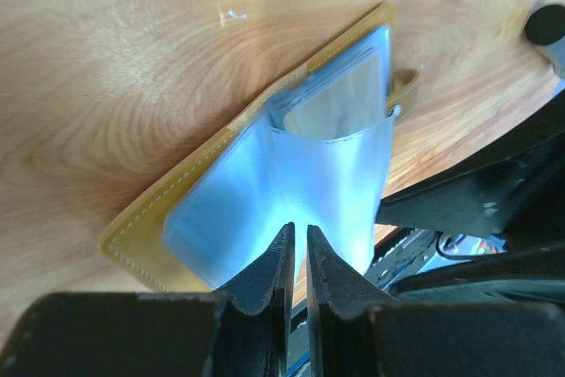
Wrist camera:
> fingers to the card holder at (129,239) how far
6.7 centimetres
